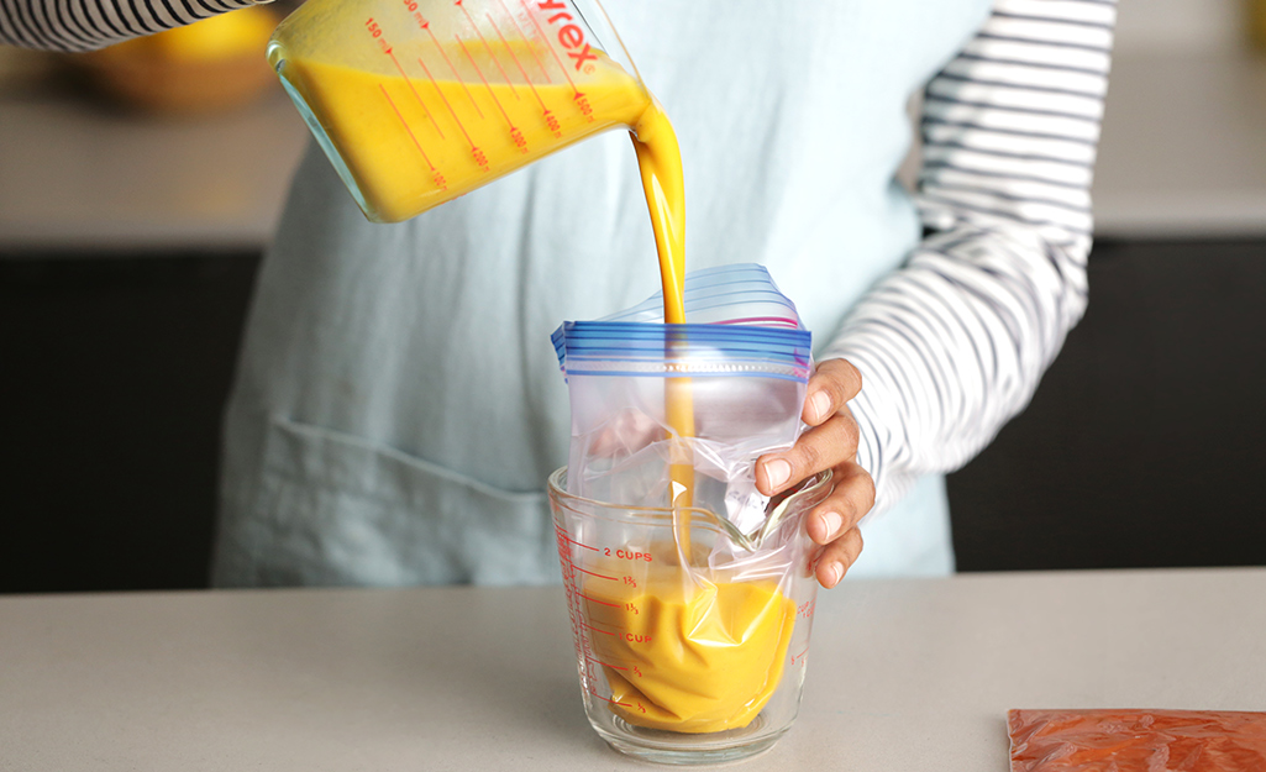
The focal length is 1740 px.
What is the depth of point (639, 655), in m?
0.66
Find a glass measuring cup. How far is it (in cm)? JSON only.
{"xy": [688, 624], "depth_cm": 65.0}
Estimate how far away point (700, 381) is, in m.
0.65
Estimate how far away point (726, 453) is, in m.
0.66
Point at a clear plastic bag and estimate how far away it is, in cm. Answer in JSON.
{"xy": [707, 555], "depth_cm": 65.3}
